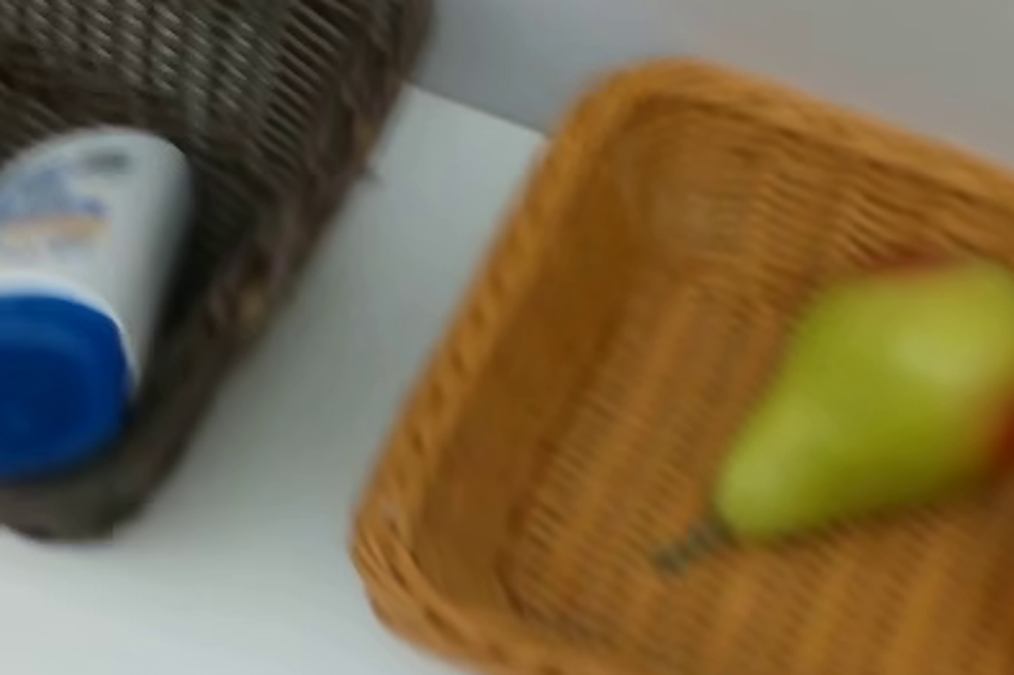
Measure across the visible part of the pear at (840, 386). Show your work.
Actual span ≈ 5.7 cm
Edge pixels: (819, 301), (871, 510)
Apparent span = √((871 − 819)² + (510 − 301)²) = 215 px
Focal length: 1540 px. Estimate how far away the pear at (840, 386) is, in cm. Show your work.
Depth = focal length × actual span / apparent span = 1540 × 5.7 / 215 = 40.8 cm
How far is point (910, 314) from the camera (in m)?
0.392
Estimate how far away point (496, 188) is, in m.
0.492
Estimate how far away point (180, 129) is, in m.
0.479
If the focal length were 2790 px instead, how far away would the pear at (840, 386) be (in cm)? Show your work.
Depth = focal length × actual span / apparent span = 2790 × 5.7 / 215 = 74.0 cm
